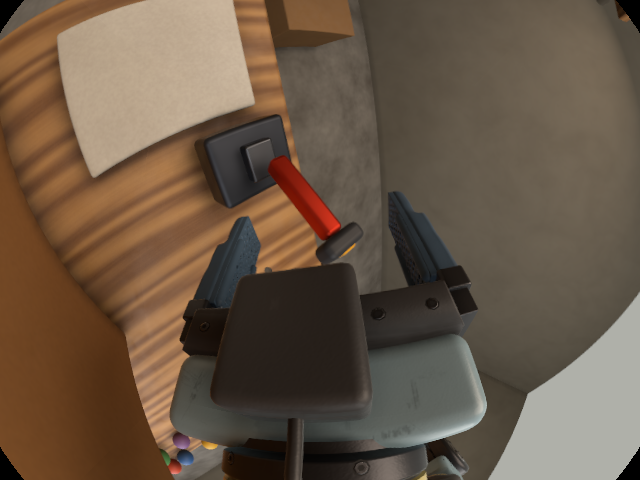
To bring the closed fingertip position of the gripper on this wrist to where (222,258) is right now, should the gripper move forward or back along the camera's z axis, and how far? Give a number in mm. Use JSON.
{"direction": "back", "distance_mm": 39}

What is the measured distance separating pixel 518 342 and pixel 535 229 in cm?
137.7

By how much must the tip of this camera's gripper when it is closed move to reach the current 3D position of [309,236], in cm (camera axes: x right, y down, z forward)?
(-2.3, 0.6, 34.1)

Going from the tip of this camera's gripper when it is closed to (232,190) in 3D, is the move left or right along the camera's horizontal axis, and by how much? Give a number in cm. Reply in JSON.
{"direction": "left", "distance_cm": 11.2}

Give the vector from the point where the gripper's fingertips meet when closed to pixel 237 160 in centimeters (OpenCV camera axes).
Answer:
(-10.4, -8.6, 10.7)

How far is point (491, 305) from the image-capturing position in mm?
1758

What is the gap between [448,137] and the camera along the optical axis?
1364mm

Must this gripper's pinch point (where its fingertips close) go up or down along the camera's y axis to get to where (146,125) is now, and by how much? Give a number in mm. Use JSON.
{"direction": "up", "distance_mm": 118}

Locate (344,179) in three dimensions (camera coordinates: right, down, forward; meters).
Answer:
(0.183, -0.453, 1.673)

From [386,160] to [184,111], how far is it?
1904 mm

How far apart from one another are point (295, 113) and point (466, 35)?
4.097 ft

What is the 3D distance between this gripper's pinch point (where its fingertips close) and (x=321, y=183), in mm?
1408

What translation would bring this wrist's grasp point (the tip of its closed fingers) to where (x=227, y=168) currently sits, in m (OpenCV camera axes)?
(-0.114, -0.075, 0.101)

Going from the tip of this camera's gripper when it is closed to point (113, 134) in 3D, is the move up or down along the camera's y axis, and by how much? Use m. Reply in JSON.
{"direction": "up", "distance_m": 0.104}

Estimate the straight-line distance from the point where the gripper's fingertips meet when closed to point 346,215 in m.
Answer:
1.706

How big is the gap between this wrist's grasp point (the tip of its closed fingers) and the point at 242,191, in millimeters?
171

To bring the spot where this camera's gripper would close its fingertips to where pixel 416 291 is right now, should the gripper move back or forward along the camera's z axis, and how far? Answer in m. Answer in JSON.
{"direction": "back", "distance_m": 0.088}

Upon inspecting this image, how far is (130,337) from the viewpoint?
0.863 feet

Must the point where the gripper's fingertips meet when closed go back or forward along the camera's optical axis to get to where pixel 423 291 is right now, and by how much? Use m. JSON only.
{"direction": "back", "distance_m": 0.089}

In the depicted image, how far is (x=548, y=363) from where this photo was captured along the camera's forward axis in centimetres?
135.3
